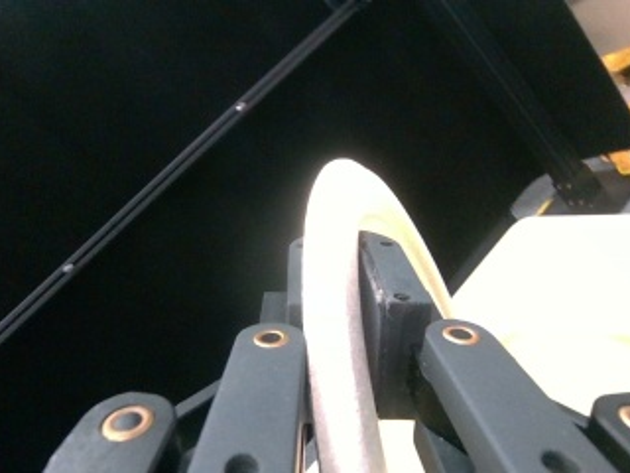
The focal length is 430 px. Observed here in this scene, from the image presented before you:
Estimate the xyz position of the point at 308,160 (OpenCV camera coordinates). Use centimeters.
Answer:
(-2.2, -22.8, 128.9)

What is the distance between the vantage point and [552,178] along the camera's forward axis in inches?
62.54

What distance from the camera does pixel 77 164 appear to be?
1.080m

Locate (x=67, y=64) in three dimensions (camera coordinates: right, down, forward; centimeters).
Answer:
(-62.8, -43.8, 105.9)

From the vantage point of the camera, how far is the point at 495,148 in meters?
1.519

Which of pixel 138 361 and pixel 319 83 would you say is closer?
pixel 138 361

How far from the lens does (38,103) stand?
104.2 centimetres

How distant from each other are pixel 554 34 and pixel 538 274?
42.70 inches

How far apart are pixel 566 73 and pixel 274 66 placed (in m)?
0.886

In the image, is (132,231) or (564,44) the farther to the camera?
(564,44)

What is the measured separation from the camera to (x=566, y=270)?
0.468 m

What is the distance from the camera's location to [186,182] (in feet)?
3.847

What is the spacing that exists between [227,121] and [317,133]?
0.274 meters

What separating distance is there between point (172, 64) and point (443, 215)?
0.966 meters

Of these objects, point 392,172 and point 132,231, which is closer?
point 132,231

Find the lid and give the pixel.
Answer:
[331, 326]

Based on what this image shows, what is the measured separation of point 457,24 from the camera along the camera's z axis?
1335 mm

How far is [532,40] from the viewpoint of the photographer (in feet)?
4.288
